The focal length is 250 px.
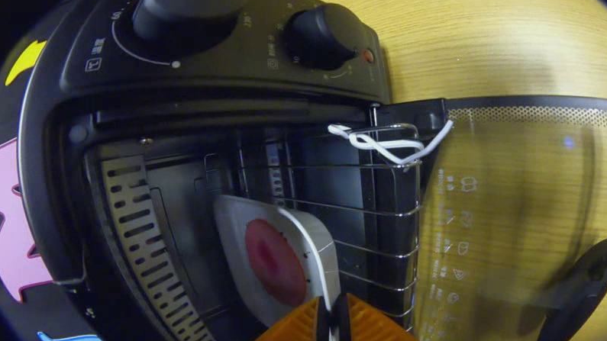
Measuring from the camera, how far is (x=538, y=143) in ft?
0.316

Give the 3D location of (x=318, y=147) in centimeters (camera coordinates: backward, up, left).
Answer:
(-16.9, 1.8, -1.0)

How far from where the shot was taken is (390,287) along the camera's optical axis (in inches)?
5.20

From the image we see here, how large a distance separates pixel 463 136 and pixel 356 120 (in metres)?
0.070

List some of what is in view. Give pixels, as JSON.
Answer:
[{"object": "white plate", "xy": [316, 243]}, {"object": "wooden bench", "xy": [489, 14]}, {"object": "wire rack", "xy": [373, 220]}]

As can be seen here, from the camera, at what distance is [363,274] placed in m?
0.153

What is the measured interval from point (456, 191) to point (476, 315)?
0.116 m

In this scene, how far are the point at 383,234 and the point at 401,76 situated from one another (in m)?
0.126

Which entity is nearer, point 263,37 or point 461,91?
point 263,37

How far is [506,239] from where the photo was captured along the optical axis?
111 millimetres

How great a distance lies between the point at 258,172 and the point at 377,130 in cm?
12.3

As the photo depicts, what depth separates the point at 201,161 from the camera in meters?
0.258

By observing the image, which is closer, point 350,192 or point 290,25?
point 290,25

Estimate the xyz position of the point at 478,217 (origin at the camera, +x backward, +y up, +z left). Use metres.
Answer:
(-0.126, -0.033, -0.111)

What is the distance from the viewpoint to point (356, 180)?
0.489 ft

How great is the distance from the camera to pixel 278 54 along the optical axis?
9.6 cm

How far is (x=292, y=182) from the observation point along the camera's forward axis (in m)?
0.192
